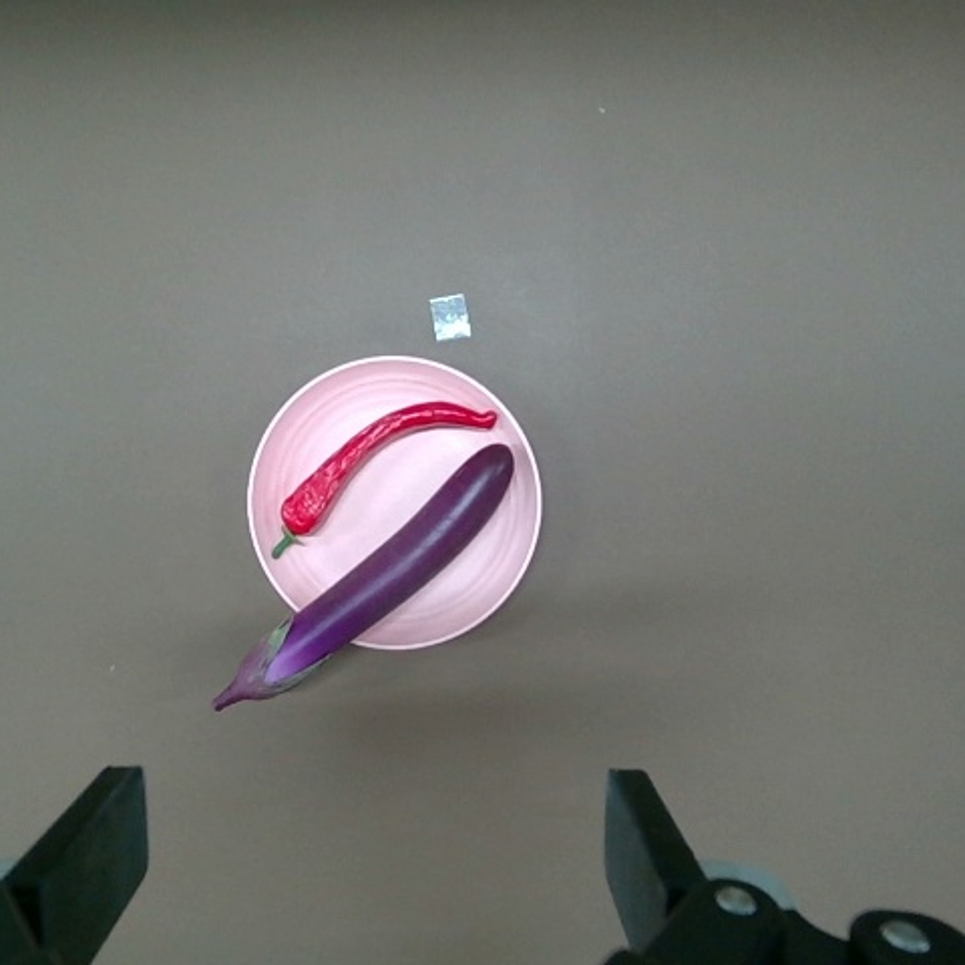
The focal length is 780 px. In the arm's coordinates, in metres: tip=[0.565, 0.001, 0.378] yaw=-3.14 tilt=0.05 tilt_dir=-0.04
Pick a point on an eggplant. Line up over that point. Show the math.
Eggplant: at (455, 513)
Where the gripper would land: (438, 545)
Gap right in the image ≈ 0.011 m
Gap up in the image ≈ 0.019 m
Image right, in the arm's axes = (cos(yaw), sin(yaw)) = (cos(-3.14), sin(-3.14)) = (-1.000, -0.002)
Image up, in the arm's axes = (-sin(yaw), cos(yaw)) = (0.002, -1.000)
Move = gap right * image right + gap up * image up = 0.011 * (-1.000, -0.002) + 0.019 * (0.002, -1.000) = (-0.011, -0.019) m
Goal = tip + move = (0.565, 0.001) + (-0.011, -0.019) = (0.554, -0.018) m
Length of the move = sqrt((-0.011)^2 + (-0.019)^2) = 0.022 m
Lined up before moving (within 0.02 m)? 0.022 >= 0.02, so no
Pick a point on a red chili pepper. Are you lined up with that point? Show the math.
Red chili pepper: at (312, 497)
Where the gripper would land: (438, 545)
Gap right in the image ≈ -0.084 m
Gap up in the image ≈ 0.028 m
Image right, in the arm's axes = (cos(yaw), sin(yaw)) = (cos(-3.14), sin(-3.14)) = (-1.000, -0.002)
Image up, in the arm's axes = (-sin(yaw), cos(yaw)) = (0.002, -1.000)
Move = gap right * image right + gap up * image up = -0.084 * (-1.000, -0.002) + 0.028 * (0.002, -1.000) = (0.084, -0.028) m
Goal = tip + move = (0.565, 0.001) + (0.084, -0.028) = (0.649, -0.027) m
Length of the move = sqrt(0.084^2 + (-0.028)^2) = 0.089 m
Lined up (within 0.02 m)? 0.089 >= 0.02, so no
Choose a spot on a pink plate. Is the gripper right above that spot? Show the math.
Pink plate: at (348, 397)
Where the gripper would land: (438, 545)
Gap right in the image ≈ -0.061 m
Gap up in the image ≈ 0.095 m
Image right, in the arm's axes = (cos(yaw), sin(yaw)) = (cos(-3.14), sin(-3.14)) = (-1.000, -0.002)
Image up, in the arm's axes = (-sin(yaw), cos(yaw)) = (0.002, -1.000)
Move = gap right * image right + gap up * image up = -0.061 * (-1.000, -0.002) + 0.095 * (0.002, -1.000) = (0.061, -0.095) m
Goal = tip + move = (0.565, 0.001) + (0.061, -0.095) = (0.626, -0.094) m
Length of the move = sqrt(0.061^2 + (-0.095)^2) = 0.113 m
Lined up (within 0.02 m)? 0.113 >= 0.02, so no
